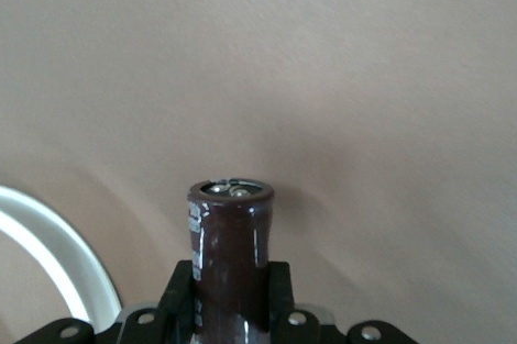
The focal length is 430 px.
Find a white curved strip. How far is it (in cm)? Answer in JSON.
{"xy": [36, 228], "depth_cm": 20.4}
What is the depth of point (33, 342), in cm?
10.5
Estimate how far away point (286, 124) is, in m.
0.180
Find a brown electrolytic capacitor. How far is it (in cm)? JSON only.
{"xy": [229, 209], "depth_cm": 13.3}
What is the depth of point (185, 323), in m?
0.136
